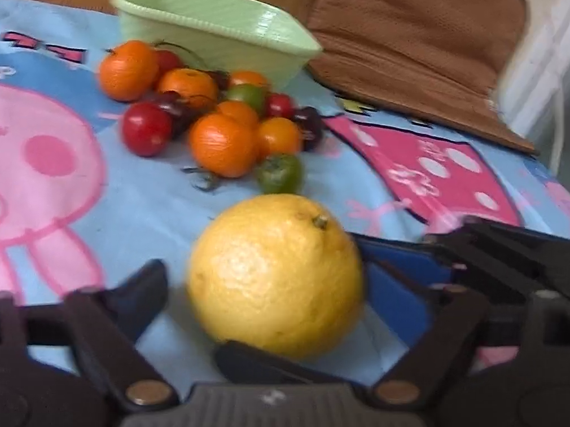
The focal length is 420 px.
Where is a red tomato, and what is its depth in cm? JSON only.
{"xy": [144, 120], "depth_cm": 21.3}
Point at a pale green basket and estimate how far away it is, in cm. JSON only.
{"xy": [232, 31], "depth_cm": 28.4}
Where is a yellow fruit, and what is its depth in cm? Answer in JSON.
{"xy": [276, 271], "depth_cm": 12.5}
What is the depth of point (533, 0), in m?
0.559
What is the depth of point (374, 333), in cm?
17.8
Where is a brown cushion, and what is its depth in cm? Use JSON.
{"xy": [417, 26], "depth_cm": 52.7}
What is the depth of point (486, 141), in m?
0.462
